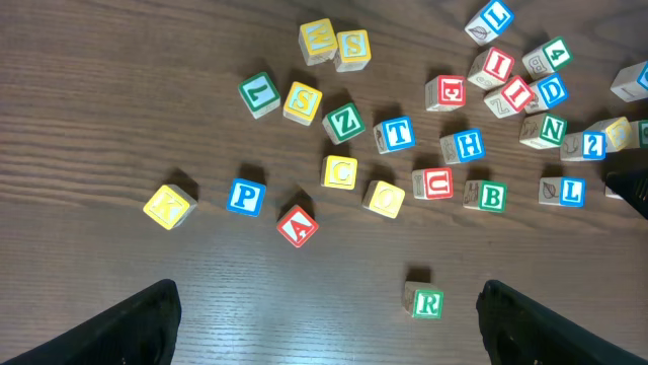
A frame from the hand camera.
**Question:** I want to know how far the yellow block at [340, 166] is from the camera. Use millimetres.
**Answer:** 319 mm, roughly.

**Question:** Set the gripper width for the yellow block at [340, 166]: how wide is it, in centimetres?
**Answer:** Something like 3.2 cm.

